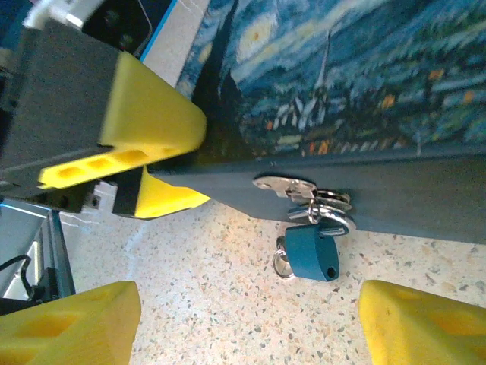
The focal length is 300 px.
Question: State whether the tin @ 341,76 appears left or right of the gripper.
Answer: right

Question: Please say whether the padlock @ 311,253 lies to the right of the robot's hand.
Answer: yes

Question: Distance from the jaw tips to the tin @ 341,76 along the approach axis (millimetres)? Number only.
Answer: 14

